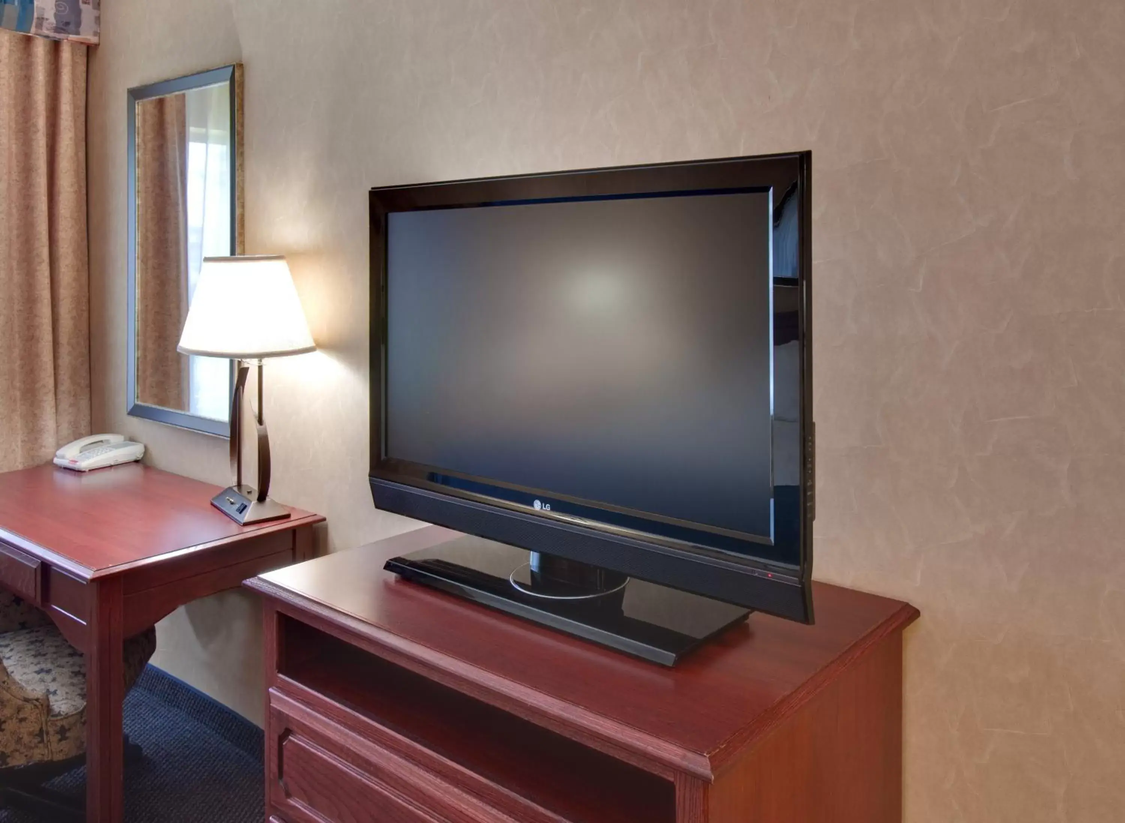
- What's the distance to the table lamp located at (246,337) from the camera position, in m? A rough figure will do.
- Somewhere near 2.65 m.
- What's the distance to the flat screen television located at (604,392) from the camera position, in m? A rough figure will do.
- Somewhere near 2.02 m.
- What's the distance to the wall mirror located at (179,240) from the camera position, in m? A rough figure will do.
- Somewhere near 3.20 m.
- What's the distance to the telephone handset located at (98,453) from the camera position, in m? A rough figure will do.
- Somewhere near 3.37 m.
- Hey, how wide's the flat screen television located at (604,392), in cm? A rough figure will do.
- I'd put it at 79 cm.
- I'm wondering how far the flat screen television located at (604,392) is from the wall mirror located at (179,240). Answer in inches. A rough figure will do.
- Roughly 63 in.
